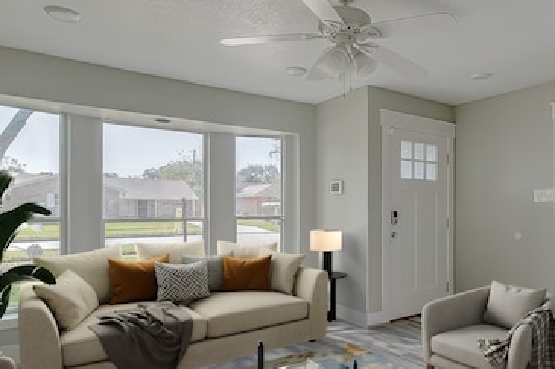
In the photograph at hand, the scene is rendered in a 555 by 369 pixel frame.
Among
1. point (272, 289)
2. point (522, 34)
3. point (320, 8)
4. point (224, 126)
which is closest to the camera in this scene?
point (320, 8)

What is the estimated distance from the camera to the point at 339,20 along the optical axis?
7.31 ft

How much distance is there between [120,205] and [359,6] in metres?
3.21

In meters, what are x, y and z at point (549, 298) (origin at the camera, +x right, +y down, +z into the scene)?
(1.91, 0.81, 2.56)

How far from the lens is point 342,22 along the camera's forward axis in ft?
7.52

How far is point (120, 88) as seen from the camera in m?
4.38

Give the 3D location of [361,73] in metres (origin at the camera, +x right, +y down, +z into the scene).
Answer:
(0.57, -0.74, 2.69)

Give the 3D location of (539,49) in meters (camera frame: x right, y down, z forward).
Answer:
(2.16, -1.13, 3.07)

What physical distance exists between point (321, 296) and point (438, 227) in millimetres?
1926

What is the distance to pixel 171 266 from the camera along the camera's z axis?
390 centimetres

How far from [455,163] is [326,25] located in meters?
3.40

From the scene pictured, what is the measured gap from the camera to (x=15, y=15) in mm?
3291

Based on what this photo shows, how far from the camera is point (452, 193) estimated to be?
497cm

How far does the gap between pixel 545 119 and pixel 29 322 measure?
472 cm

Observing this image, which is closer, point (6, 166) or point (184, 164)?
point (6, 166)

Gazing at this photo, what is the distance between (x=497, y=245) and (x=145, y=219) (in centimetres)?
396

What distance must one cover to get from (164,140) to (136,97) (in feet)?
2.14

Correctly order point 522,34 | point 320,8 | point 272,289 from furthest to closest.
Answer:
point 272,289 → point 522,34 → point 320,8

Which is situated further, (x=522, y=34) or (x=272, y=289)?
(x=272, y=289)

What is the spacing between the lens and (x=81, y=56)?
4081mm

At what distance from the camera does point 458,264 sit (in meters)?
4.90

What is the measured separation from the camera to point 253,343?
3561 millimetres

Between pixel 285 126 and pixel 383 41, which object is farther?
pixel 285 126
